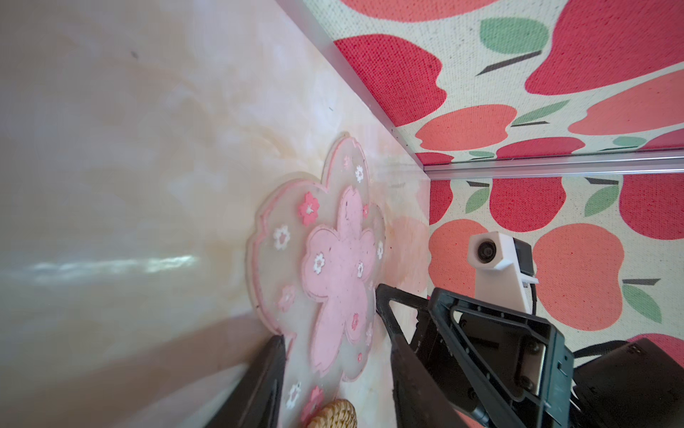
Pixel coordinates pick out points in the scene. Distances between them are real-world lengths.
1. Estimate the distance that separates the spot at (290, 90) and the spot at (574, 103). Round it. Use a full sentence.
The segment joining the spot at (290, 90) and the spot at (574, 103) has a length of 35 centimetres.
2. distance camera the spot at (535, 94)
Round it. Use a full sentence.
The camera sees the spot at (535, 94) at a depth of 26 centimetres.
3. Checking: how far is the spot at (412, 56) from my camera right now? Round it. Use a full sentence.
The estimated depth of the spot at (412, 56) from the camera is 20 centimetres.
